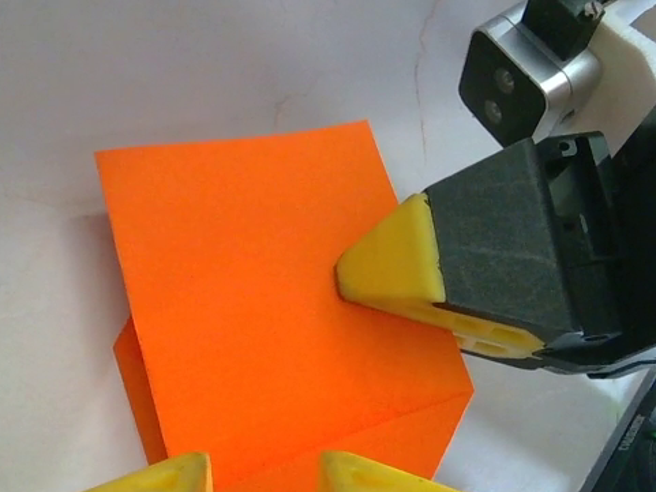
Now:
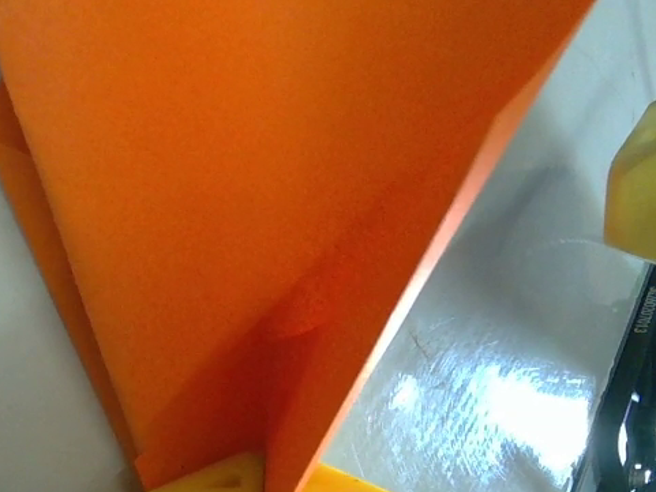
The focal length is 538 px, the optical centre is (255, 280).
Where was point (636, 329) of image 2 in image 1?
[620, 447]
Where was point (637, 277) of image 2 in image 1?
[615, 403]
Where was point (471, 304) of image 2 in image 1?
hidden
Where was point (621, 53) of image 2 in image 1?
hidden
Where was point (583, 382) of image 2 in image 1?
[551, 476]
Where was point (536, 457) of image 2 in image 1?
out of view
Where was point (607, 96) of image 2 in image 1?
hidden
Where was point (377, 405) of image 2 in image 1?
hidden
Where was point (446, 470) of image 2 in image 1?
out of view
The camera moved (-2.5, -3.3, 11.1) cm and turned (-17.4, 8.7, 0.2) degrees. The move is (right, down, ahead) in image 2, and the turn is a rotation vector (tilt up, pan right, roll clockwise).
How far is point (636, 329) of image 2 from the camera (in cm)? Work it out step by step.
Same point in image 1: (620, 447)
Lens distortion: small
Corrected for the turn = (620, 447) rotated by (17.4, -8.7, -0.2) degrees = (499, 271)
Disparity in x = 499 - 636 = -137 px
Pixels from centre = 499 - 255 = 244 px
Depth = (focal length × move right - pixels from centre × move ahead) / disparity = (538 × (-2.5) - 244 × 11.1) / (-137) = (-1345 - 2708.4) / (-137) = -4053.4 / (-137) = 29.6 cm
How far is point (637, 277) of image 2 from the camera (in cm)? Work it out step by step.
Same point in image 1: (615, 403)
Lens distortion: small
Corrected for the turn = (615, 403) rotated by (17.4, -8.7, -0.2) degrees = (501, 233)
Disparity in x = 501 - 637 = -136 px
Pixels from centre = 501 - 255 = 246 px
Depth = (focal length × move right - pixels from centre × move ahead) / disparity = (538 × (-2.5) - 246 × 11.1) / (-136) = (-1345 - 2730.6) / (-136) = -4075.6 / (-136) = 30.0 cm
